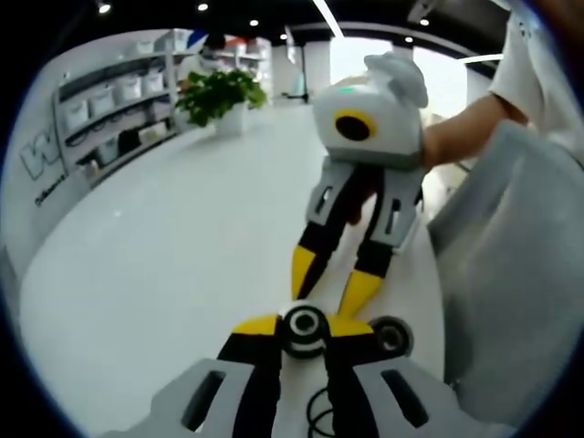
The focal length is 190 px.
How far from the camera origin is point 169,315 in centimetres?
14.0

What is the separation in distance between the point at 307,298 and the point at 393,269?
91 millimetres

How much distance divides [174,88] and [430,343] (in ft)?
8.339

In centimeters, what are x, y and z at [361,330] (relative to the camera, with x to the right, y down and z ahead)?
(3.1, 5.2, 8.0)

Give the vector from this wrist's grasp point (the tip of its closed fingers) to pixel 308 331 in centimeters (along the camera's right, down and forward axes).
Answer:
(0.4, 1.3, 0.0)

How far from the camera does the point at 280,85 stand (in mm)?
3968

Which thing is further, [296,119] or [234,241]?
[296,119]

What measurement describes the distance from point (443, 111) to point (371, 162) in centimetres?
547.0

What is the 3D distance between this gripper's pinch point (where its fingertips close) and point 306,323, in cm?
1.4

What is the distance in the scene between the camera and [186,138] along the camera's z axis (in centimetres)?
82.9

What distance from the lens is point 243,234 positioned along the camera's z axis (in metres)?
0.224

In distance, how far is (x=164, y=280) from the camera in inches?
6.76

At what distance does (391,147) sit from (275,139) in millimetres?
522

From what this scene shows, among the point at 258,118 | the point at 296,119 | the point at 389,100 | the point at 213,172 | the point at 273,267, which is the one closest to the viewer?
the point at 389,100

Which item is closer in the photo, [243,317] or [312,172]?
[243,317]

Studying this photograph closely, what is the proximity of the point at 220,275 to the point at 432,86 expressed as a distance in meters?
5.618

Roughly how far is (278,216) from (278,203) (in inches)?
1.29

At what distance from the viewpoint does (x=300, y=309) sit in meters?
0.129

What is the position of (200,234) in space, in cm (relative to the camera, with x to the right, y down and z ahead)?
(-12.7, 1.2, 23.0)

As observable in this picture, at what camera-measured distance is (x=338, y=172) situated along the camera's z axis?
0.156m

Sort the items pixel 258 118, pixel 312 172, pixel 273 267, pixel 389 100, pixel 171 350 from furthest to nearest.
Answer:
pixel 258 118
pixel 312 172
pixel 273 267
pixel 171 350
pixel 389 100

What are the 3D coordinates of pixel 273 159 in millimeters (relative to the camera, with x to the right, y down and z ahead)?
(-56, -146, 416)

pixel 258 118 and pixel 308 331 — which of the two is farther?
pixel 258 118

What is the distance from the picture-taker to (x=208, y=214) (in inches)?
10.33

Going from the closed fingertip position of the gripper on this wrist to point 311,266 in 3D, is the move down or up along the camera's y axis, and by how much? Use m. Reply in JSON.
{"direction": "up", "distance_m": 0.026}

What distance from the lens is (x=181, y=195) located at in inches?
12.59

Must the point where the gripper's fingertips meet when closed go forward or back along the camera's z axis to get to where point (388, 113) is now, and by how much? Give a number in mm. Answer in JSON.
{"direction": "back", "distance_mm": 25}
